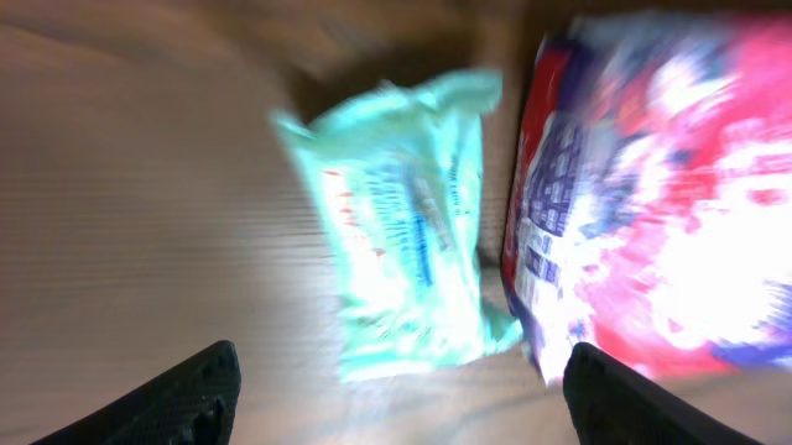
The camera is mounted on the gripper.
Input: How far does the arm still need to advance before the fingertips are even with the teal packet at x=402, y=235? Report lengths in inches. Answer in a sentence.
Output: Along where the gripper points, the separation between its tips and the teal packet at x=402, y=235 is 2.3 inches.
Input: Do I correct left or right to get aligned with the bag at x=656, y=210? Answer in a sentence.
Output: Aligning the TCP with the bag at x=656, y=210 requires a shift to the right.
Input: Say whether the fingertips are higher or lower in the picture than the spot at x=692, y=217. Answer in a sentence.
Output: The fingertips are lower in the picture.
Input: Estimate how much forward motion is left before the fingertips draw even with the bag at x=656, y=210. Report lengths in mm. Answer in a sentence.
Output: Looking down the gripper's axis, the fingertips are behind the bag at x=656, y=210 by 41 millimeters.
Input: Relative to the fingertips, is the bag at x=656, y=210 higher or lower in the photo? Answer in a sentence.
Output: In the photo, the bag at x=656, y=210 appears higher than the fingertips.
